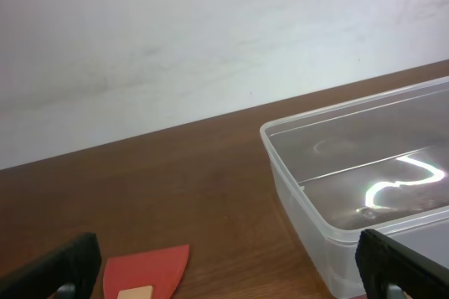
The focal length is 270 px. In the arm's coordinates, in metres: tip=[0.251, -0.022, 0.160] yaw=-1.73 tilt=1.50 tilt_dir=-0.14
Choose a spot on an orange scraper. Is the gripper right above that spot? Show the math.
Orange scraper: at (142, 275)
Going straight down, the gripper lands: below the image
Error right in the image ~ -0.124 m
Error up in the image ~ 0.113 m
Image right, in the arm's axes = (cos(yaw), sin(yaw)) = (cos(-1.73), sin(-1.73)) = (-0.159, -0.987)
Image up, in the arm's axes = (-sin(yaw), cos(yaw)) = (0.987, -0.159)
Move = error right * image right + error up * image up = -0.124 * (-0.159, -0.987) + 0.113 * (0.987, -0.159) = (0.131, 0.104) m
New position = tip + move = (0.251, -0.022) + (0.131, 0.104) = (0.382, 0.082) m
Distance to move = sqrt(0.131**2 + 0.104**2) = 0.167 m
Lined up (within 0.02 m)? 0.167 >= 0.02, so no
